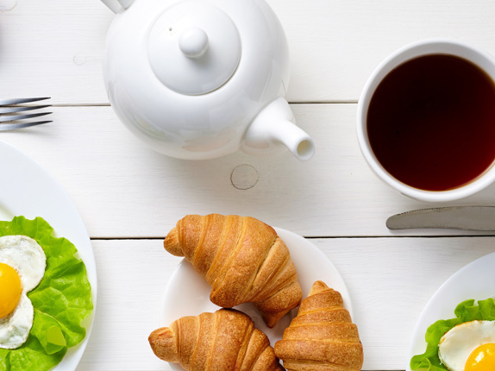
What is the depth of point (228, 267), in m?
0.950
